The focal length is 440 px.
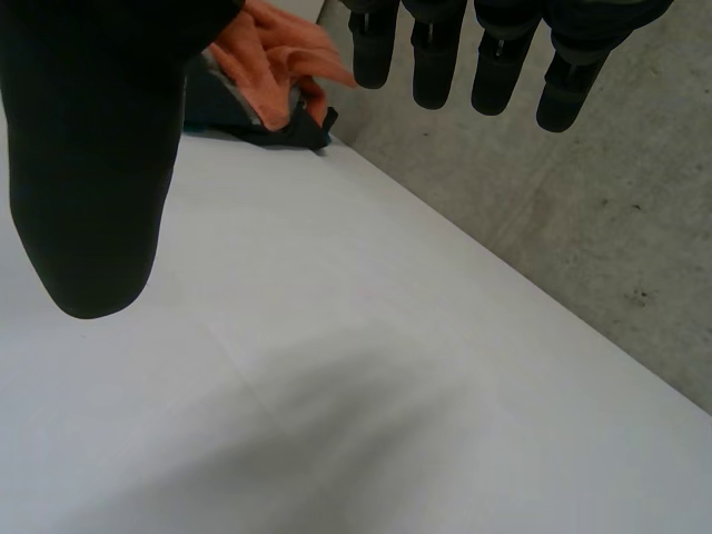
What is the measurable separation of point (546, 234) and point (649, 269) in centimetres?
14.0

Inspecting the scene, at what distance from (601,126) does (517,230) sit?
0.183 meters

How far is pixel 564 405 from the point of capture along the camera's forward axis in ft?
1.341

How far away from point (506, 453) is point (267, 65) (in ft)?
1.962

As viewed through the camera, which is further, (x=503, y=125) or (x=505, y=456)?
(x=503, y=125)

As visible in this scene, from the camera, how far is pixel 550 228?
653 mm

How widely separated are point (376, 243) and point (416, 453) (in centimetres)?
29.6

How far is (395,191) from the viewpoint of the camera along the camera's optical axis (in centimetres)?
75.9

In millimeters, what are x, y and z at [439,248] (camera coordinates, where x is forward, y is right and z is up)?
(618, 124, 21)

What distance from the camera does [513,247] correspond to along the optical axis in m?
0.691

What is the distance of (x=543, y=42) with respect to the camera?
638 mm

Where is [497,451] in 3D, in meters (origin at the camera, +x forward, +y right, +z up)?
(0.317, 0.106, -0.137)

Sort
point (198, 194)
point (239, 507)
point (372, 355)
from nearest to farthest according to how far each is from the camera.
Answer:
1. point (239, 507)
2. point (372, 355)
3. point (198, 194)

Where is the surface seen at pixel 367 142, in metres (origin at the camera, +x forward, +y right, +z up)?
(0.860, 0.031, 0.236)

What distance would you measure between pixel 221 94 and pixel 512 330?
1.582ft

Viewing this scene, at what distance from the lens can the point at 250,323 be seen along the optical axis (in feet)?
1.051

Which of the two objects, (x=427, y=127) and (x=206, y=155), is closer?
(x=206, y=155)

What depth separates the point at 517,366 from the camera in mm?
432

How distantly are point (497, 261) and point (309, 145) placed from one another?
1.196ft

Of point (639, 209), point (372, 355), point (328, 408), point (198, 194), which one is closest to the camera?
point (328, 408)

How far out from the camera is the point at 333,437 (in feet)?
0.869

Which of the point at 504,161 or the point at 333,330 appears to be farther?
the point at 504,161

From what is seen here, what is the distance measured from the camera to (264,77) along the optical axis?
642 mm
